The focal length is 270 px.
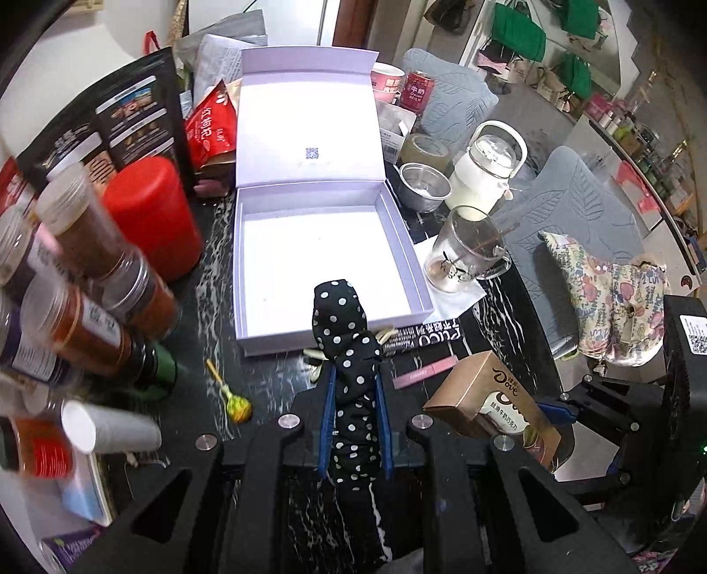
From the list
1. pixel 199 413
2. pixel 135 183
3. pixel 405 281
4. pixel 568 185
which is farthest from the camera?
pixel 568 185

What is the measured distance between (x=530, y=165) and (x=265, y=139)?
194.9 centimetres

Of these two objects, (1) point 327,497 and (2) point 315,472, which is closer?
(2) point 315,472

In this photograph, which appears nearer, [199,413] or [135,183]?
[135,183]

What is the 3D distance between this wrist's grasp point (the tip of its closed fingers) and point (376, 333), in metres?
0.187

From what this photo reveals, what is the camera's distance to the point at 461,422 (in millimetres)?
126

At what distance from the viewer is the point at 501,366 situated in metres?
0.138

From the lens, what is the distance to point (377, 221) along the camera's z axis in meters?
0.417

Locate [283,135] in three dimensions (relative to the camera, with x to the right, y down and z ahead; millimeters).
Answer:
(-101, -240, 337)

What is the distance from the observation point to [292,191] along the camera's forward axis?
0.365 meters

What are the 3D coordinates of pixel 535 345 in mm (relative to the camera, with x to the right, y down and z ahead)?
(306, 79, 374)

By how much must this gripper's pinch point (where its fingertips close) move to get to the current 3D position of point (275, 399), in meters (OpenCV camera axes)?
(-0.086, 0.079, 0.151)

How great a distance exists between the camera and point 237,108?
1.028 ft

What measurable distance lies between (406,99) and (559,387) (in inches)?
25.60

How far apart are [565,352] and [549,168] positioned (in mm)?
435

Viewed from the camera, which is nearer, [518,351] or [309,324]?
[309,324]

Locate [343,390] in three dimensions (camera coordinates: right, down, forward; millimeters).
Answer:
(-3, 39, 109)

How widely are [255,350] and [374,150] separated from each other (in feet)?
1.095

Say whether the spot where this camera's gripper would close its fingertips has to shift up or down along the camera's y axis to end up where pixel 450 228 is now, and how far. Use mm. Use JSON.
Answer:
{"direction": "up", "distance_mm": 117}

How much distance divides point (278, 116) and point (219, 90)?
0.126m

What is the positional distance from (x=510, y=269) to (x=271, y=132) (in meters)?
0.462

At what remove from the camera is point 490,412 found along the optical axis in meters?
0.126

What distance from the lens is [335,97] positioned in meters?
0.349

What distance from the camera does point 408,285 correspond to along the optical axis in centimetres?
35.8

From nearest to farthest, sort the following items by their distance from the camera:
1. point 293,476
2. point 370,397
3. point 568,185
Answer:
point 293,476, point 370,397, point 568,185

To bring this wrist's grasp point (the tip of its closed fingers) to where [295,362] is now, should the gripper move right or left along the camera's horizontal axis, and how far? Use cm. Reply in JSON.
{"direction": "left", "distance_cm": 6.5}

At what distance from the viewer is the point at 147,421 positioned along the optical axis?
0.720 feet
